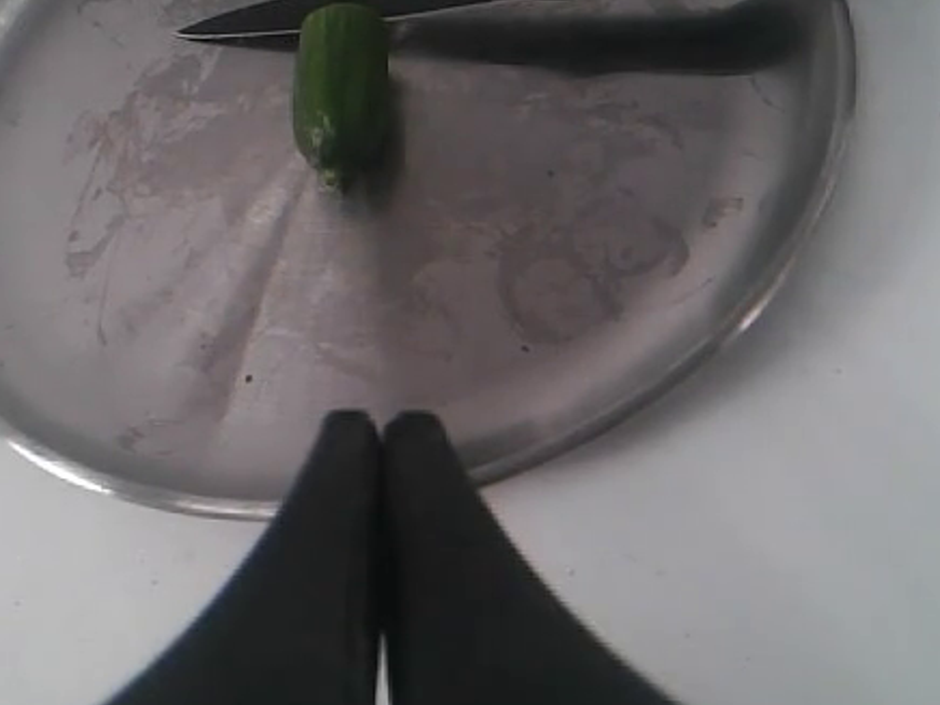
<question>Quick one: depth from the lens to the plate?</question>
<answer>315mm</answer>
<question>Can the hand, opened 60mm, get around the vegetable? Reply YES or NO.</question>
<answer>YES</answer>
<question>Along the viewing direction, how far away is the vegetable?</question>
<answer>266mm</answer>
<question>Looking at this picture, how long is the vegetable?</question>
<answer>51mm</answer>
